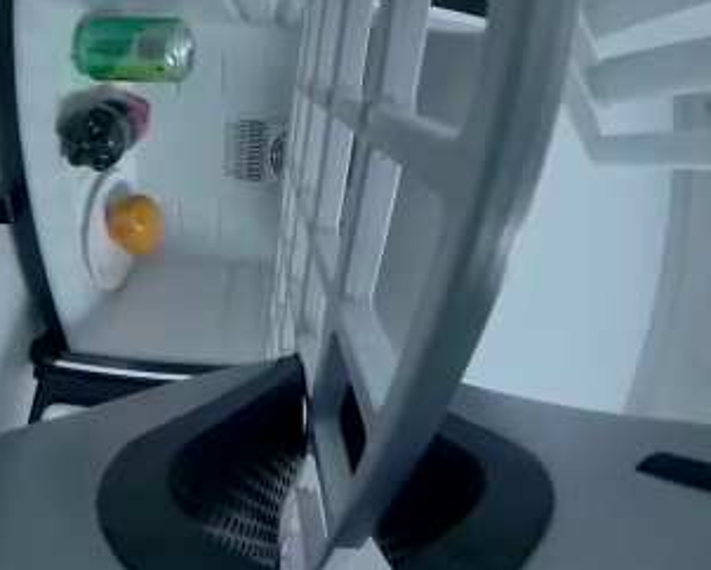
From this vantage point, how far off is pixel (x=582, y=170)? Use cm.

83.8 centimetres from the camera.

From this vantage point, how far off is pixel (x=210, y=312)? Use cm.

44.6 centimetres from the camera.

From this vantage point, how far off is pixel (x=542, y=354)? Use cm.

111.4 centimetres from the camera.

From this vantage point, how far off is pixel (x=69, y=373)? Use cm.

32.2 centimetres from the camera.

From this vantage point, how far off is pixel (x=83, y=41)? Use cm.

21.6 centimetres from the camera.

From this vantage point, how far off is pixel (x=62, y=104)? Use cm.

23.2 centimetres from the camera.

